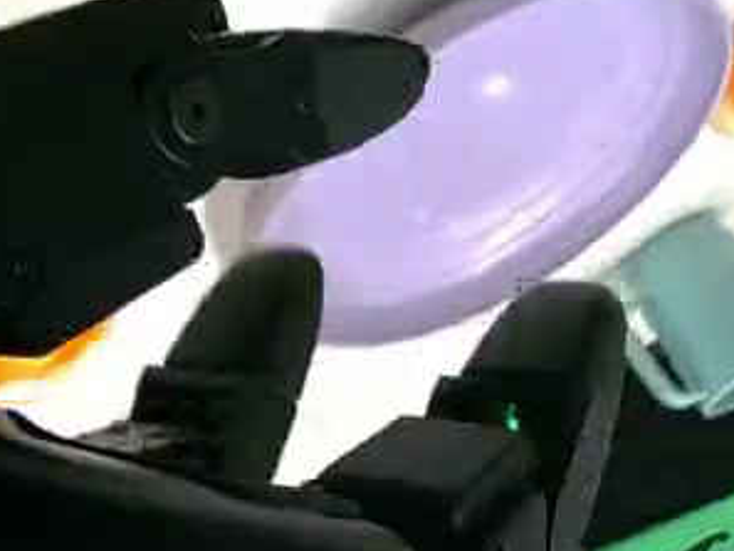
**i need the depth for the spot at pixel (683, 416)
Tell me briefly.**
Looks like 99 centimeters.

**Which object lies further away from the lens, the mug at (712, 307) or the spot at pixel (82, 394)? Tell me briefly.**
I think the mug at (712, 307).

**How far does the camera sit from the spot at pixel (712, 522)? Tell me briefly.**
It's about 104 centimeters away.

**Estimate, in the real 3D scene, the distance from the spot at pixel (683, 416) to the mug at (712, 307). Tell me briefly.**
Roughly 51 centimeters.

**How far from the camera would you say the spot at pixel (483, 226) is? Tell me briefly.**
The spot at pixel (483, 226) sits about 42 centimeters away.

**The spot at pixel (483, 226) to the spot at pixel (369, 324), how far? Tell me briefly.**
approx 7 centimeters

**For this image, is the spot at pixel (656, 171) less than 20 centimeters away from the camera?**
No

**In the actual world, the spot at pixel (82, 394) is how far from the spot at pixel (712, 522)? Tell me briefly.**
The distance is about 85 centimeters.

